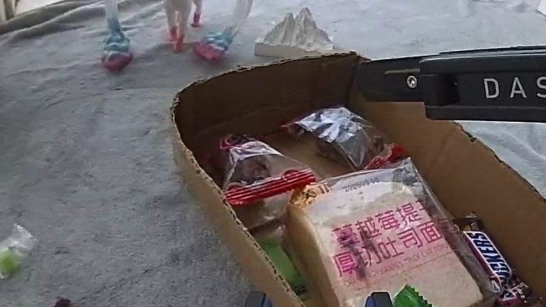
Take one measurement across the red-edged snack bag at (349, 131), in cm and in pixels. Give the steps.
Real size ≈ 3.8 cm
Opposite edges: (332, 159), (360, 116)
Size in pixels = √((360 − 332)² + (159 − 116)²) = 51 px
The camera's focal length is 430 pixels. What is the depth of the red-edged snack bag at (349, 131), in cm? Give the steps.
Distance from the camera = focal length × real size / size in pixels = 430 × 3.8 / 51 = 32.0 cm
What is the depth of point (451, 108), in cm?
12.4
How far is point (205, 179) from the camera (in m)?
0.212
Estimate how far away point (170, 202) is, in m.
0.278
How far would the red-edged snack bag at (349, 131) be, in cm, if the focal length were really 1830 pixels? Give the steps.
Distance from the camera = focal length × real size / size in pixels = 1830 × 3.8 / 51 = 136.4 cm
